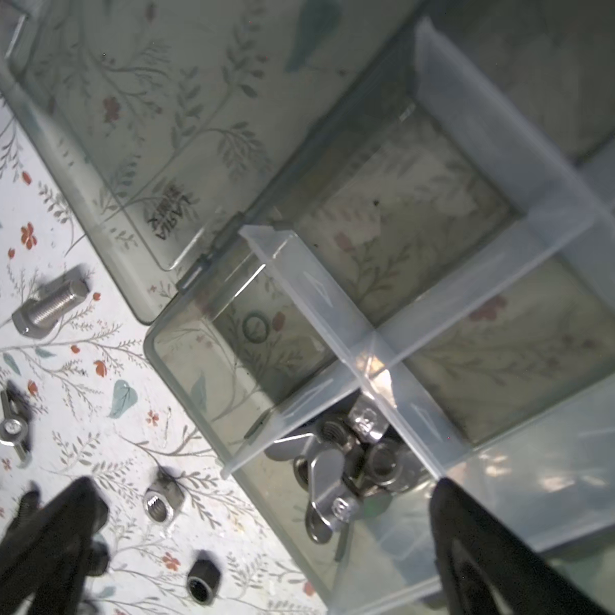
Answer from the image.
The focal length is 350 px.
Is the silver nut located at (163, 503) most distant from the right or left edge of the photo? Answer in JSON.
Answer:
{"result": "right"}
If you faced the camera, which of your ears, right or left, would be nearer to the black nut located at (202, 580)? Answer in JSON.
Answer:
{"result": "right"}
